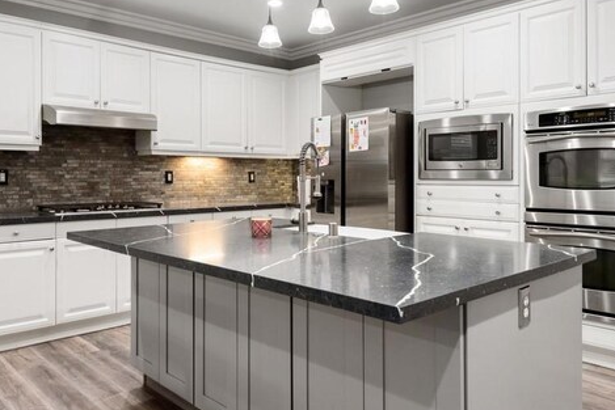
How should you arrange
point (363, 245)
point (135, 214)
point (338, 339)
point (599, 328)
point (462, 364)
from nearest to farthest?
point (462, 364) < point (338, 339) < point (363, 245) < point (599, 328) < point (135, 214)

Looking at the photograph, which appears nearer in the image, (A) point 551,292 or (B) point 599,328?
(A) point 551,292

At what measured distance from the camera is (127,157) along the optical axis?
4.62 meters

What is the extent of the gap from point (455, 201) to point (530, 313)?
2.18 m

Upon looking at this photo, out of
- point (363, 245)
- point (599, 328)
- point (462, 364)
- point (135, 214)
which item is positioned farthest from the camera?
point (135, 214)

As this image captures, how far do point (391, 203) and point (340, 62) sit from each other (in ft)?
4.87

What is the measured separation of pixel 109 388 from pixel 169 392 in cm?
43

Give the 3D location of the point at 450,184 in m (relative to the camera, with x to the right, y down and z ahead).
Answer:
(1.07, -0.16, 3.87)

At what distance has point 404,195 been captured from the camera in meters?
4.16

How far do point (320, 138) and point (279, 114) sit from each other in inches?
37.3

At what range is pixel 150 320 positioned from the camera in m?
2.66

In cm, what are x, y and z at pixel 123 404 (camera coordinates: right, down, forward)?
(-95, 102, 266)

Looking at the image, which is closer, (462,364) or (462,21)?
(462,364)

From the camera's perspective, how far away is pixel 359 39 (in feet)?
16.8

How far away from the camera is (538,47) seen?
3345 mm

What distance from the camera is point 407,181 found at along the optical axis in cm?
419

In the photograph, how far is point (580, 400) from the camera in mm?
2032

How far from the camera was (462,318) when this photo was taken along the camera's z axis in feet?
4.65

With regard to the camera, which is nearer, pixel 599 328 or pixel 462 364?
pixel 462 364

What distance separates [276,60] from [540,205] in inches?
136

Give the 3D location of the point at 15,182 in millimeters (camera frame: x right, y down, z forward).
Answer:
(-2310, -177, 3947)

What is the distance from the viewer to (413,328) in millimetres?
1524

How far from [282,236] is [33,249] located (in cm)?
212
